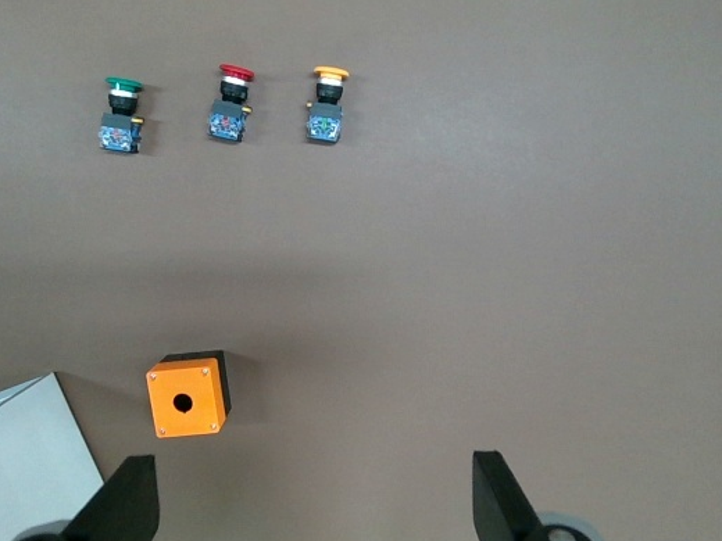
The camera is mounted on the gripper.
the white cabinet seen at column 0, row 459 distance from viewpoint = 0.511 meters.
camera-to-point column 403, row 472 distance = 0.675 meters.
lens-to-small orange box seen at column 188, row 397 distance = 0.604 meters.
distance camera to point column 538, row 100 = 0.603 meters.
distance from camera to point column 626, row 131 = 0.609 meters.
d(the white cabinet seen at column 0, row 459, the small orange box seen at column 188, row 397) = 0.185 meters.
